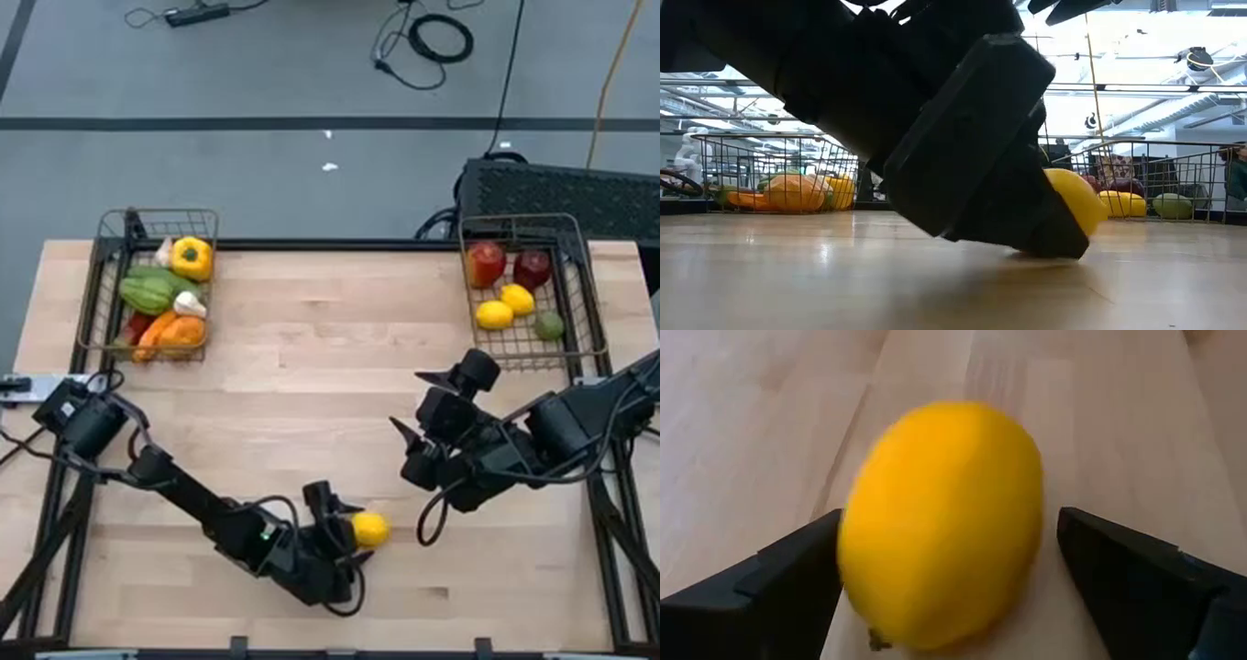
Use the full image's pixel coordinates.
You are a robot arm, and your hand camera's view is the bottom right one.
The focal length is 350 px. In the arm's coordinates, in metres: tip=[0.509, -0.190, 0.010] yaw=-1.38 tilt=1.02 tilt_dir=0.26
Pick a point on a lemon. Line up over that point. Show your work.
Lemon: at (940, 524)
Where the gripper would land: (953, 529)
Gap right in the image ~ -0.002 m
Gap up in the image ~ -0.015 m
Image right, in the arm's axes = (cos(yaw), sin(yaw)) = (cos(-1.38), sin(-1.38)) = (0.190, -0.982)
Image up, in the arm's axes = (-sin(yaw), cos(yaw)) = (0.982, 0.190)
Move = gap right * image right + gap up * image up = -0.002 * (0.190, -0.982) + (-0.015) * (0.982, 0.190) = (-0.015, -0.001) m
Target = tip + move = (0.509, -0.190) + (-0.015, -0.001) = (0.494, -0.191) m
Distance to move = sqrt((-0.015)**2 + (-0.001)**2) = 0.015 m
Lined up already (within 0.02 m)? 0.015 < 0.02, so yes
